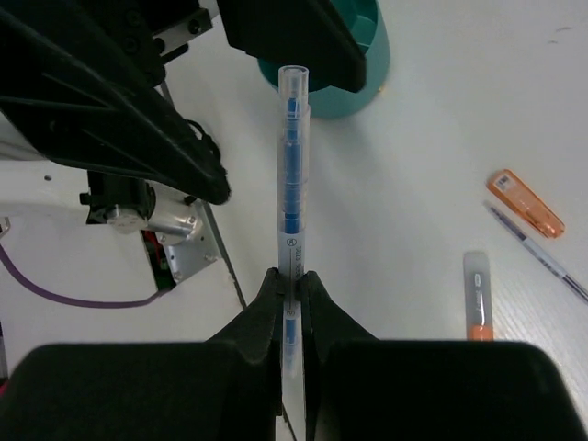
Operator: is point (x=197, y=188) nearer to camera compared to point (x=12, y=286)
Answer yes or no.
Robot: yes
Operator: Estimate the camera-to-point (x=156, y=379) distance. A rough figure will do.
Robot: about 3 cm
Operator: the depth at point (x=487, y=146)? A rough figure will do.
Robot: about 40 cm
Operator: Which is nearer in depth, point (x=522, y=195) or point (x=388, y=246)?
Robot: point (x=522, y=195)
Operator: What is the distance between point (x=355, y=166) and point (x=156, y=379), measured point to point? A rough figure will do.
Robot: about 44 cm
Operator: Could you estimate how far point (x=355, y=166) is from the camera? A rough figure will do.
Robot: about 46 cm
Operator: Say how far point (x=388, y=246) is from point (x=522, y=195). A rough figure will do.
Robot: about 15 cm
